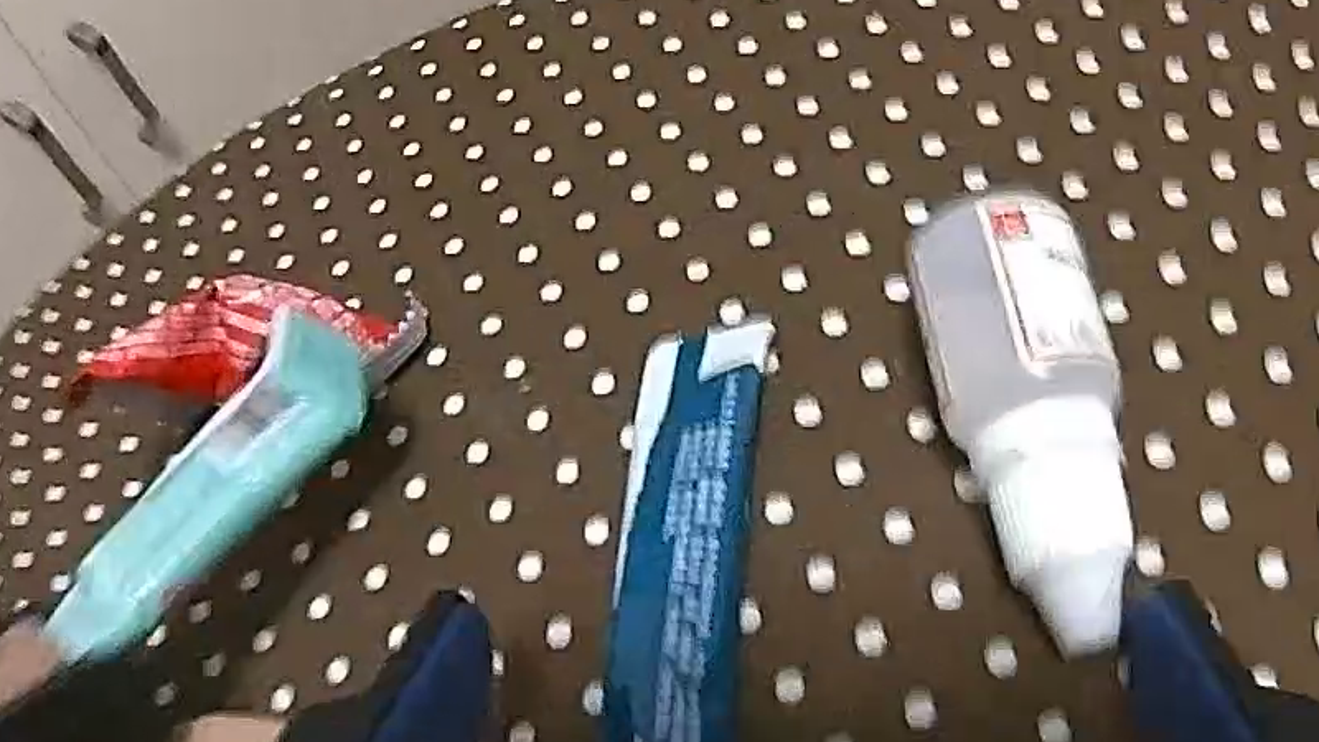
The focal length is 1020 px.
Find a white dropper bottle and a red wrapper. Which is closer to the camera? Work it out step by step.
White dropper bottle: pixel (1031, 391), depth ≈ 12.2 cm
Red wrapper: pixel (198, 333), depth ≈ 15.3 cm
Comparison: 12.2 < 15.3
Answer: white dropper bottle
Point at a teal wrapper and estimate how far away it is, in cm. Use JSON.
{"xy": [215, 474], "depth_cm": 12.2}
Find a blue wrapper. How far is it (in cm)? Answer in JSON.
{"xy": [685, 622], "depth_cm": 12.6}
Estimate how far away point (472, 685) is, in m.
0.10
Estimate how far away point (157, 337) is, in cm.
14.8
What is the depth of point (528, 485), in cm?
15.1
